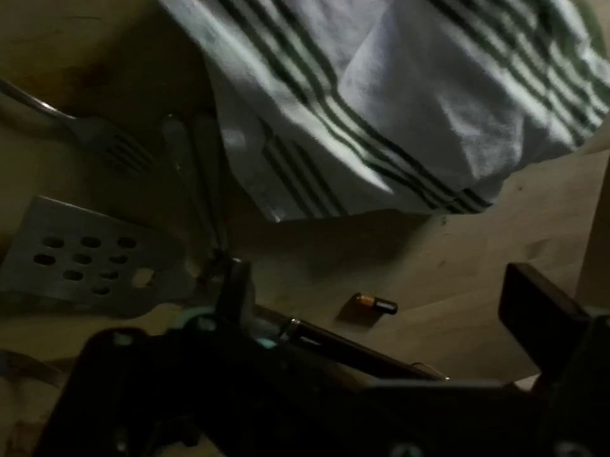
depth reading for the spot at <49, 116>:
0.313 m
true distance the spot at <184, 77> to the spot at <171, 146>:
0.052 m
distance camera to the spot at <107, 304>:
0.398 m
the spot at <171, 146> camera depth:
0.349 m
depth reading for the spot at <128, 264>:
0.385 m
